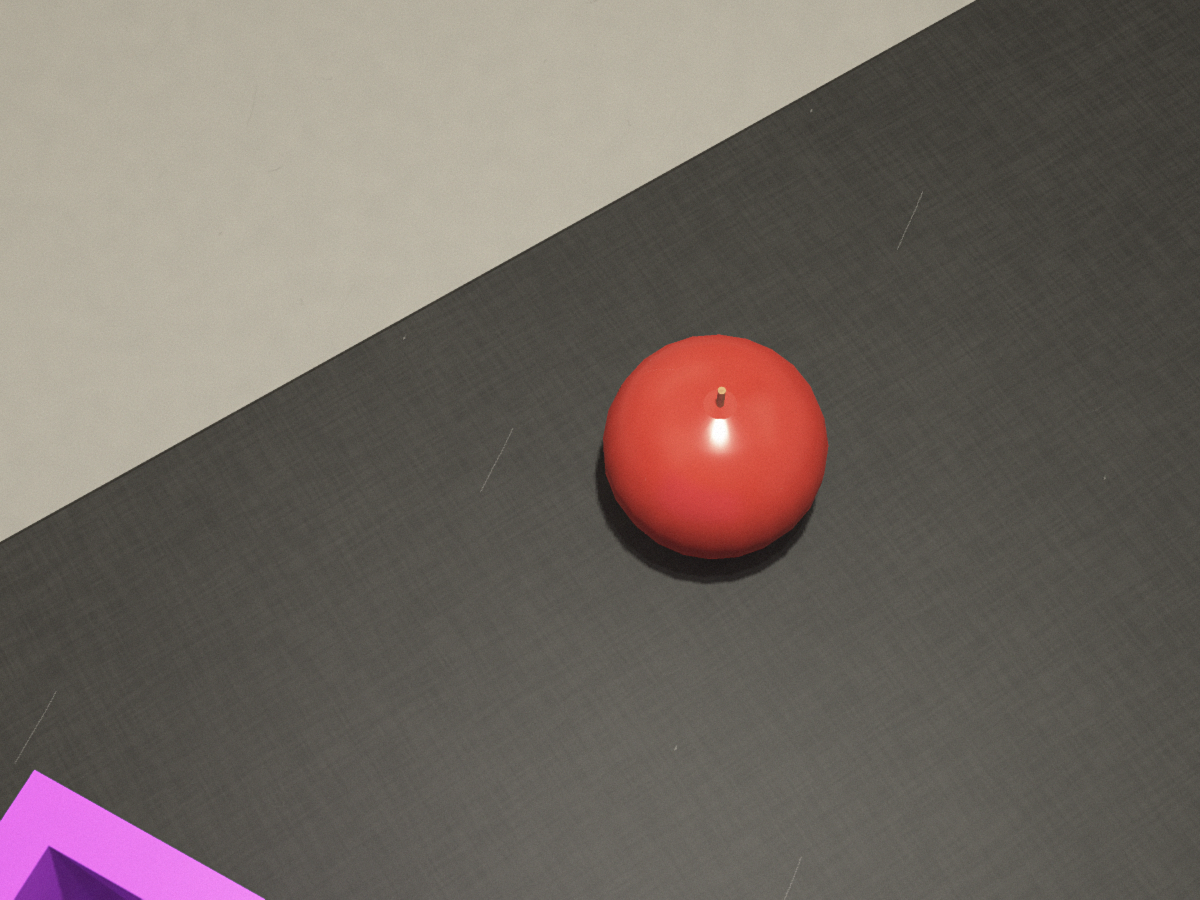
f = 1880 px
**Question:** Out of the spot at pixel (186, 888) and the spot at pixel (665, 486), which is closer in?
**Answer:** the spot at pixel (186, 888)

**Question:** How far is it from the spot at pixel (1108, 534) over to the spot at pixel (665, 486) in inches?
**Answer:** 6.4 in

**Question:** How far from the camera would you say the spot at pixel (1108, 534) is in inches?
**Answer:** 25.1 in

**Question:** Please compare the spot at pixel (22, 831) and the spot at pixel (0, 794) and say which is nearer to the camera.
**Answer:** the spot at pixel (22, 831)

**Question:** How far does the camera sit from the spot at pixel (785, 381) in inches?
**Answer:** 23.4 in

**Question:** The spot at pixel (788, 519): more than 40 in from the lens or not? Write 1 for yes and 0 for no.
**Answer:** 0

